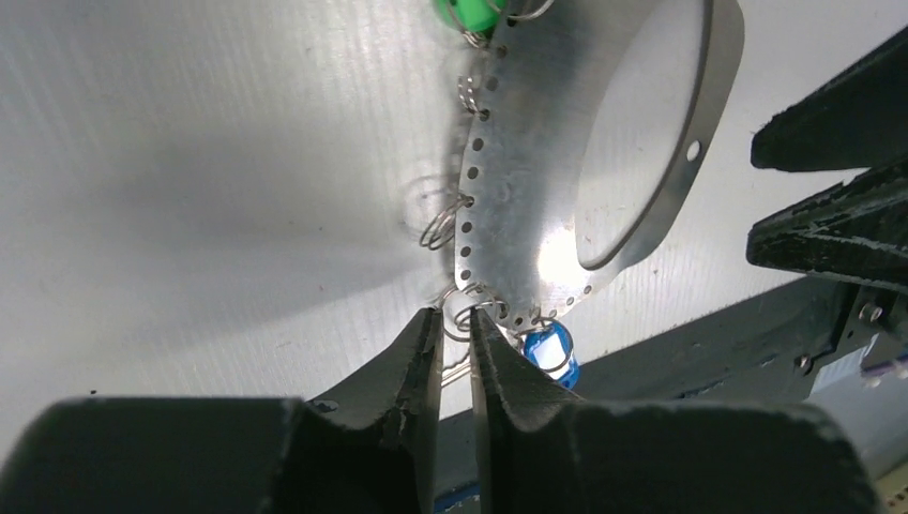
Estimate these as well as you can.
If your eyes travel up the frame, which of the green tag at x=483, y=21 or the blue tag at x=546, y=345 is the final one they meet?
the green tag

Someone says the green tag at x=483, y=21 is nearer to the camera than the blue tag at x=546, y=345. Are they right?
yes

